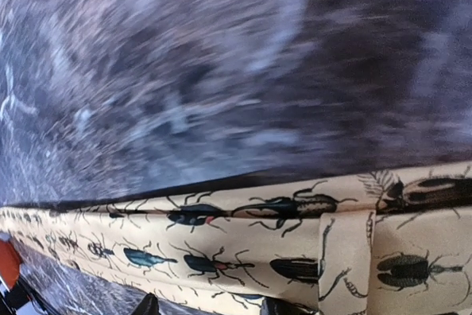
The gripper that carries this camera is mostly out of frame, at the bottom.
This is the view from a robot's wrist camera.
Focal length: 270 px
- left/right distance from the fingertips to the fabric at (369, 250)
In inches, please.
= right 1.6
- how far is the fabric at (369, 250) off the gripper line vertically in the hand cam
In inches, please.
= up 1.7
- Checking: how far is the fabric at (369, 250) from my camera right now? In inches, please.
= 2.3
